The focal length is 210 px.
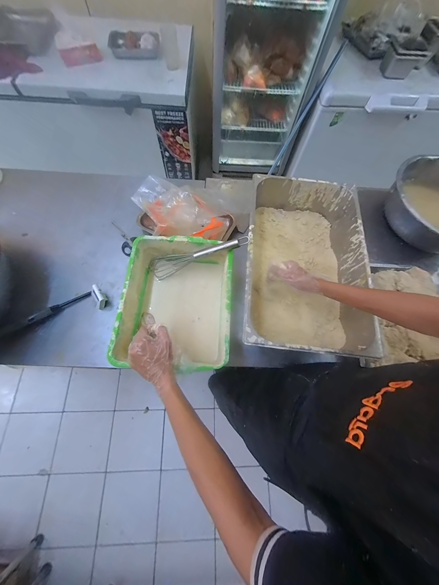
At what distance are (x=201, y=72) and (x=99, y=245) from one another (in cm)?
137.6

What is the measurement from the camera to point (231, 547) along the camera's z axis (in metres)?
0.220

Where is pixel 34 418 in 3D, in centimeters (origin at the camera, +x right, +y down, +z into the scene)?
(-106.7, 72.8, 118.4)

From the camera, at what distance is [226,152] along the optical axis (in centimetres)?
138.2

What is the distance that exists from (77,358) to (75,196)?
553 mm

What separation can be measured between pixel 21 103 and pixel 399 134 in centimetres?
188.8

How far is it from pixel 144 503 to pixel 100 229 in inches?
58.33

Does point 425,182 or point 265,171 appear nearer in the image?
point 425,182

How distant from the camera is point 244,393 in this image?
1.887ft

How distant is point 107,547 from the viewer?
36.65 inches

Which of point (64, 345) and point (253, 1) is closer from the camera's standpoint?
point (64, 345)

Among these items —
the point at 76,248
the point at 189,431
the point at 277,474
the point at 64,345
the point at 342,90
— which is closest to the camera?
the point at 189,431

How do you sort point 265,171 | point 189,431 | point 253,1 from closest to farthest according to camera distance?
1. point 189,431
2. point 253,1
3. point 265,171

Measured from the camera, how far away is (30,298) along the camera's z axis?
1.972 feet

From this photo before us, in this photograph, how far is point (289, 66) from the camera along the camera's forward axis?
1.052m

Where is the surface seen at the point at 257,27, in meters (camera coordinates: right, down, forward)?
(0.171, -1.184, 0.917)

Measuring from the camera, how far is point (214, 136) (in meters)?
1.298

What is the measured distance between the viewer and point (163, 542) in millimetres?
998

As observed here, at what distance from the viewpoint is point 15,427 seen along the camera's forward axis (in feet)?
3.668

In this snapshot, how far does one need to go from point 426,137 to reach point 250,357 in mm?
1511

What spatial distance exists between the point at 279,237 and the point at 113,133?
110.3cm

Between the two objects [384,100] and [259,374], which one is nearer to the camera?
[259,374]

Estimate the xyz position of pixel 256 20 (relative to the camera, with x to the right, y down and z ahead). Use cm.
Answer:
(16.3, -118.3, 89.5)
